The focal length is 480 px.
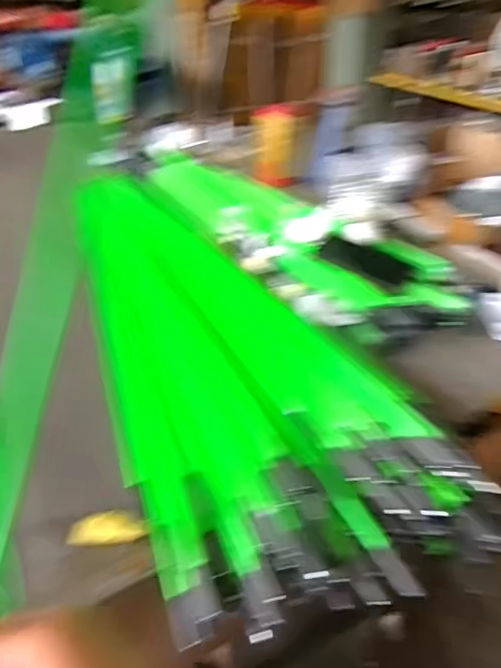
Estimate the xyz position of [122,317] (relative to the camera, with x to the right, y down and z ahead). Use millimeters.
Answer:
(-178, -23, 668)

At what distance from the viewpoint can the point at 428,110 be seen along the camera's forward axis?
8.178 feet

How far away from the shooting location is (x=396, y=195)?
99.69 inches

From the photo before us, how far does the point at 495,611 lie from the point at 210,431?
3.332ft

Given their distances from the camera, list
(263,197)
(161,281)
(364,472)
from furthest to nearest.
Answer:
(263,197) > (161,281) > (364,472)

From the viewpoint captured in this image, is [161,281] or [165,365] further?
[161,281]

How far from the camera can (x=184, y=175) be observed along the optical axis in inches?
42.07

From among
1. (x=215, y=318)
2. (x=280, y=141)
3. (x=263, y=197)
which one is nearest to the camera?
(x=215, y=318)

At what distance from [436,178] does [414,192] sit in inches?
4.74

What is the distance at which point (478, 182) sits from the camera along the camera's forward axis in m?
2.290

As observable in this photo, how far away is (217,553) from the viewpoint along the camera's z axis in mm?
394

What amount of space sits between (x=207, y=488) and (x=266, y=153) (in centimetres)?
89.7

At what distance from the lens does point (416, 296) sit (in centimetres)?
71.4

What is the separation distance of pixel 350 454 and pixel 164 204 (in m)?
0.703

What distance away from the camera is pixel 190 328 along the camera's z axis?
24.61 inches

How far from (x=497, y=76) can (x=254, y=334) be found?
237.8cm

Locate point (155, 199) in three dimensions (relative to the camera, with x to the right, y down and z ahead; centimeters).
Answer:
(-19.8, -27.9, 99.0)

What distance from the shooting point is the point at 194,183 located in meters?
1.039

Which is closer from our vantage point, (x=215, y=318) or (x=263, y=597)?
(x=263, y=597)

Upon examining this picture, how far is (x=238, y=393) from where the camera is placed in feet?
1.704

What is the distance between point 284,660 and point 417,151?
2.334 metres

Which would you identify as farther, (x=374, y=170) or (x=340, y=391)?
(x=374, y=170)

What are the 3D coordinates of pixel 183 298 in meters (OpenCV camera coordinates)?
(-0.095, -0.051, 0.678)
